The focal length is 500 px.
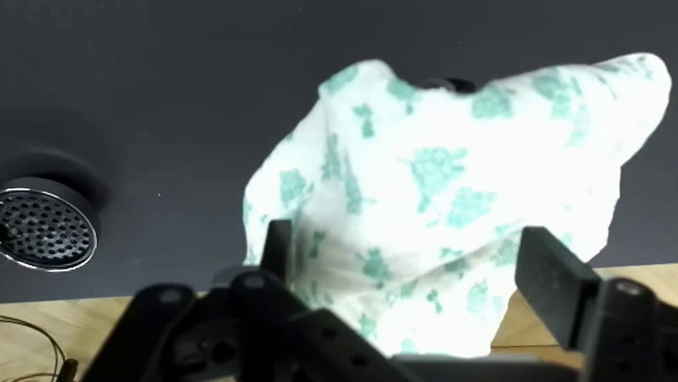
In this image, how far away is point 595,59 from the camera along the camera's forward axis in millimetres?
389

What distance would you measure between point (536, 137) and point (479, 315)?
0.065 meters

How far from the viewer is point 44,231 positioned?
0.409m

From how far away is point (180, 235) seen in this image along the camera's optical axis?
0.458 m

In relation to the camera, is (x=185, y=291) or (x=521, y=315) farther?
(x=521, y=315)

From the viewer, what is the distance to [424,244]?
0.493 feet

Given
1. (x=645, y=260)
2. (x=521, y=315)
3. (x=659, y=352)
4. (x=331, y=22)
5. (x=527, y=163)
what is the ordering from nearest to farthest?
(x=659, y=352), (x=527, y=163), (x=331, y=22), (x=645, y=260), (x=521, y=315)

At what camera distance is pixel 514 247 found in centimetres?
17.2

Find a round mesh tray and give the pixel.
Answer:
(40,228)

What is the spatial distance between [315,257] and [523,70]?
30.1cm

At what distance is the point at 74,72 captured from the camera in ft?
1.163

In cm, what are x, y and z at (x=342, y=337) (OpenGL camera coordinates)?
(0.1, -2.7, -9.3)

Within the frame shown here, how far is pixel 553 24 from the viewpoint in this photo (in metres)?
0.369

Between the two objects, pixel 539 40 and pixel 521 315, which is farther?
pixel 521 315

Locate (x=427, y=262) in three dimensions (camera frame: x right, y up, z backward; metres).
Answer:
(0.026, -0.022, -0.153)

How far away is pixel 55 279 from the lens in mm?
483

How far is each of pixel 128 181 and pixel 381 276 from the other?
32.9 centimetres

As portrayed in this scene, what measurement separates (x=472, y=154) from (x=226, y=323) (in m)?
0.081
